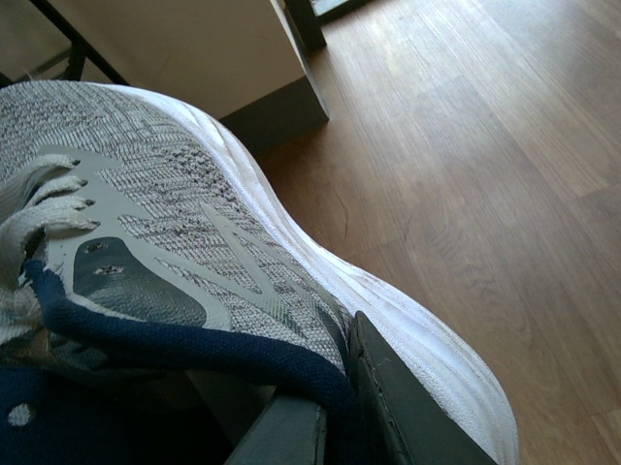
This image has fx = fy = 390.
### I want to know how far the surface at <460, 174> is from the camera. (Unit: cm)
64.0 cm.

